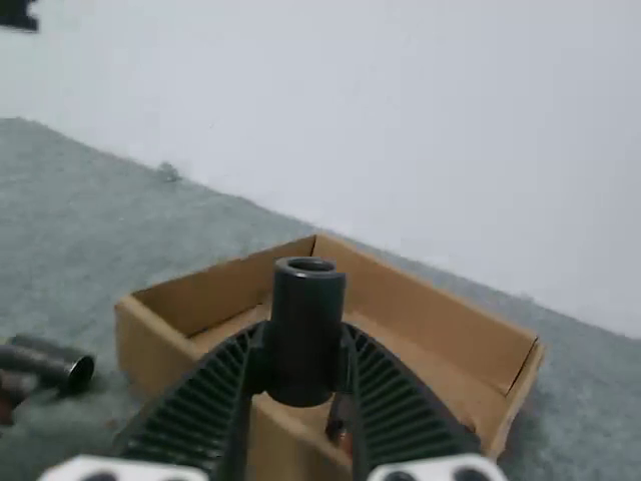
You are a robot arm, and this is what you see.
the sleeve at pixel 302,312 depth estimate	111 mm
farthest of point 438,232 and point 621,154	point 438,232
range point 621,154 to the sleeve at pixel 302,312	378 mm
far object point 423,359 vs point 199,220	point 199,220
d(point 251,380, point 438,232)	375 mm
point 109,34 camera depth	539 mm
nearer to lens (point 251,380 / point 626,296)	point 251,380
